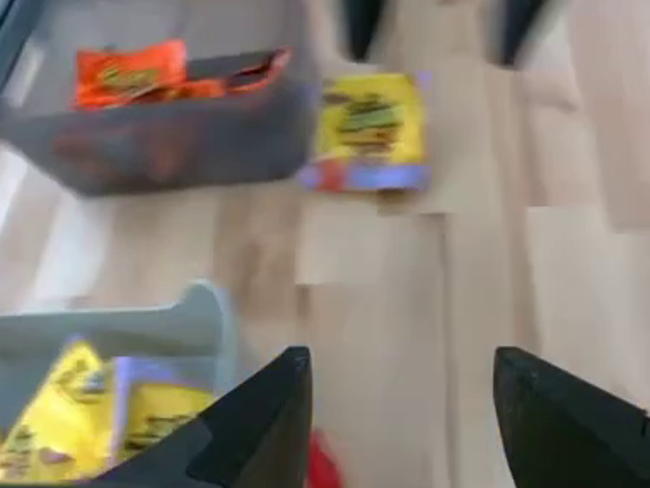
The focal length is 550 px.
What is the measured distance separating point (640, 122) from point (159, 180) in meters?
0.301

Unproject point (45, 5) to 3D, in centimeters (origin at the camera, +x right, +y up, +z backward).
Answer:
(-20.2, 17.2, -41.8)

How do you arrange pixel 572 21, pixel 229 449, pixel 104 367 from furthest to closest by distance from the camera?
pixel 572 21, pixel 104 367, pixel 229 449

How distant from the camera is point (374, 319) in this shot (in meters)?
0.298

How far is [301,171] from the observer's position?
1.149 feet

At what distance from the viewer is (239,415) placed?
75 millimetres

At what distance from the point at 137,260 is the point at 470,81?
24.6cm

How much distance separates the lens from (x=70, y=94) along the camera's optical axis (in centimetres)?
41.0

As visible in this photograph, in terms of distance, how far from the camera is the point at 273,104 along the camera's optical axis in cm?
31.3

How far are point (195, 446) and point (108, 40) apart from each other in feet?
1.428

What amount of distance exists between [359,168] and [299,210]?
4.5 centimetres

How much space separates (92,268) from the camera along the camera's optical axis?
0.359m

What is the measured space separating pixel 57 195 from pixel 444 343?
288 mm

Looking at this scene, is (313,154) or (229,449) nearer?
(229,449)

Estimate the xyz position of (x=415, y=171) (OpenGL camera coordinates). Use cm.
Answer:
(5.4, 4.3, -32.8)

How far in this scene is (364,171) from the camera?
33.6 cm

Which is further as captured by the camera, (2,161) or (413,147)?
(2,161)

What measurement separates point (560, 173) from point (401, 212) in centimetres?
9.5

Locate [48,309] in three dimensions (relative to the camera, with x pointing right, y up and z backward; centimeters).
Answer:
(-17.1, -4.1, -35.0)

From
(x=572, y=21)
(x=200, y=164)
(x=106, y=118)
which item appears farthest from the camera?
(x=572, y=21)

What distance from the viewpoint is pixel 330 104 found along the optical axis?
0.358 metres

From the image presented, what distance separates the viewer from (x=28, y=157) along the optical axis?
355 mm
